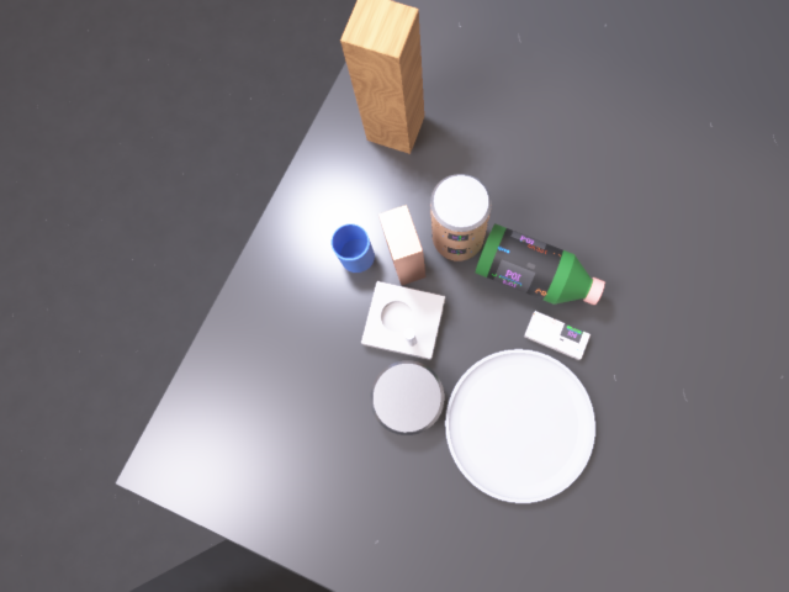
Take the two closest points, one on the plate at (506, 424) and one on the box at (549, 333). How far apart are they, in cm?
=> 1.2
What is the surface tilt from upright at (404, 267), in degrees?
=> 0
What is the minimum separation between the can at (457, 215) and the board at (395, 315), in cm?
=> 5.0
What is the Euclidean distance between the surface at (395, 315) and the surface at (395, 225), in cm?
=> 13.4
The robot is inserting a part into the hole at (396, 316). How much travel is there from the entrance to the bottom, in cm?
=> 1.4
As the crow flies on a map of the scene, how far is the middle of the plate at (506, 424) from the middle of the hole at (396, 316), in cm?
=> 19.4
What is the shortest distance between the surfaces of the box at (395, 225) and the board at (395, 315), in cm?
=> 0.5
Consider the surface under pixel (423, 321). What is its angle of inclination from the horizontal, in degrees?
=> 0
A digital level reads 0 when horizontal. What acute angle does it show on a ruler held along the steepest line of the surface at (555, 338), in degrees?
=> 1
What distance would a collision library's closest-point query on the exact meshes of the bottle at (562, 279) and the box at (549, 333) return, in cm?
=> 1.7
